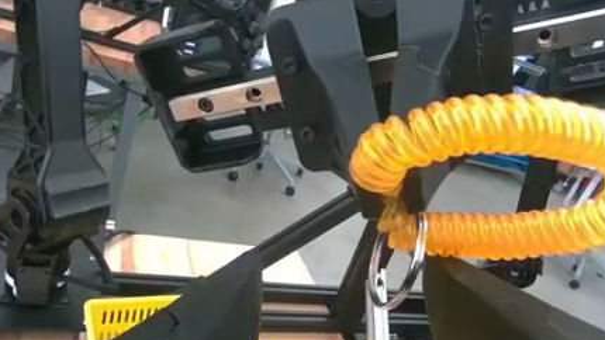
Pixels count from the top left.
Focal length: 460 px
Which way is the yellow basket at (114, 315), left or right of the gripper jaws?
left

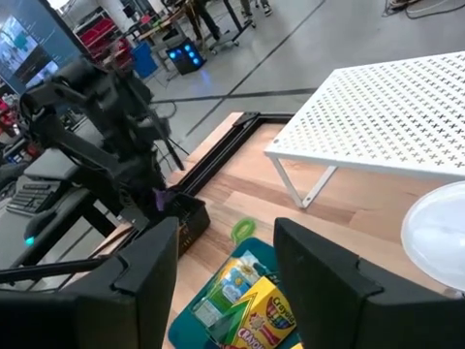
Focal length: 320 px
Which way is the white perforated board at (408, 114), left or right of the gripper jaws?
right

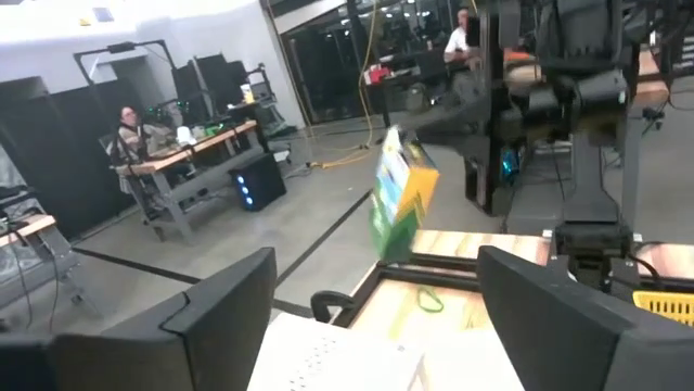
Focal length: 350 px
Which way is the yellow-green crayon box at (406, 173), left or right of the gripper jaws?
right

